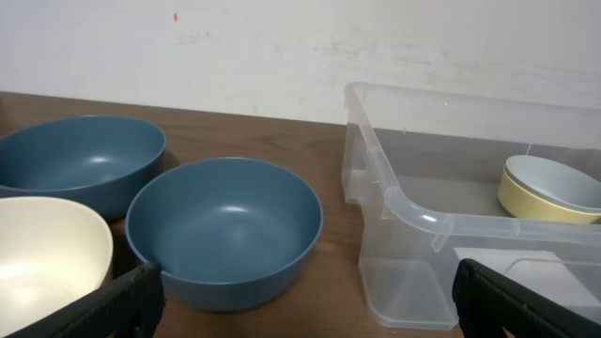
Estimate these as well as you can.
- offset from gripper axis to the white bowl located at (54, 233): left by 21.1 centimeters, then down by 8.9 centimeters
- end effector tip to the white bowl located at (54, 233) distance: 26.6 centimeters
